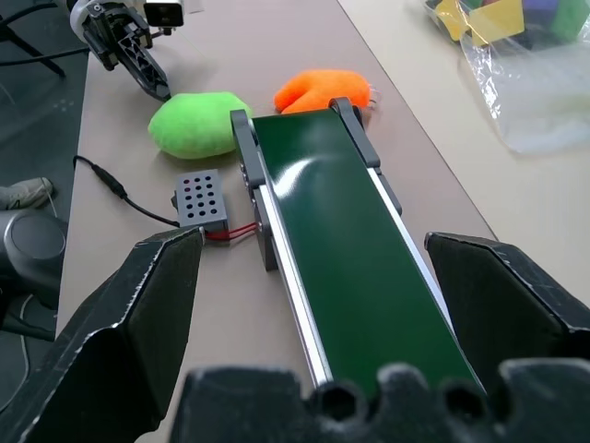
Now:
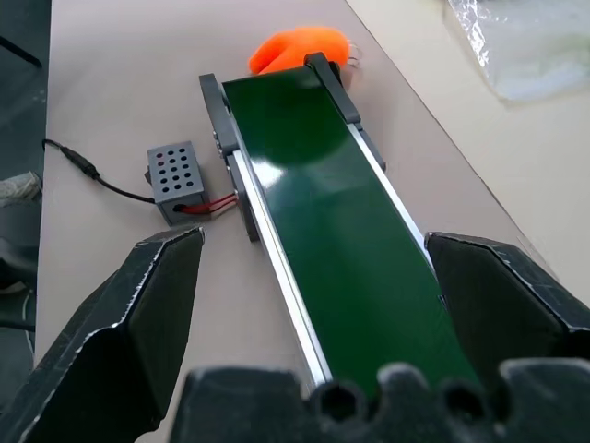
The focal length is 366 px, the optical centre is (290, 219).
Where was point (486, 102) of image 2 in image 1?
[496, 153]
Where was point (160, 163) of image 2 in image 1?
[187, 189]
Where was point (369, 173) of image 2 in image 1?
[385, 215]
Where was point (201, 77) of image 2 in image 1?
[232, 112]
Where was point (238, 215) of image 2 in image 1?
[256, 244]
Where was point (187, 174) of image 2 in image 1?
[212, 202]
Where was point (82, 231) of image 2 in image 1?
[106, 247]
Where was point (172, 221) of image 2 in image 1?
hidden
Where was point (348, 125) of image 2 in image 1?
[368, 169]
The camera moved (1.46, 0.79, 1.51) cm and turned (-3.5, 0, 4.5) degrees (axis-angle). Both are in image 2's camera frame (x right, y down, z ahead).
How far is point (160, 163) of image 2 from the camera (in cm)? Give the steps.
Match in image 1: (187, 189)
Lens distortion: small
Corrected for the turn = (187, 189) rotated by (3.5, 0, -4.5) degrees = (183, 175)
Disparity in x = 183 − 160 = 23 px
Pixels from centre = 183 − 290 = -107 px
Depth = (focal length × move right − pixels from centre × move ahead) ÷ disparity = (366 × 1.46 − (-107) × 1.51) ÷ 23 = (534.36 − (-161.57)) ÷ 23 = 695.93 ÷ 23 = 30.3 cm
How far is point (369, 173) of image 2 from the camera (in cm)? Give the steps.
Match in image 1: (385, 215)
Lens distortion: small
Corrected for the turn = (385, 215) rotated by (3.5, 0, -4.5) degrees = (384, 185)
Disparity in x = 384 − 369 = 15 px
Pixels from centre = 384 − 290 = 94 px
Depth = (focal length × move right − pixels from centre × move ahead) ÷ disparity = (366 × 1.46 − 94 × 1.51) ÷ 15 = (534.36 − 141.94) ÷ 15 = 392.42 ÷ 15 = 26.2 cm
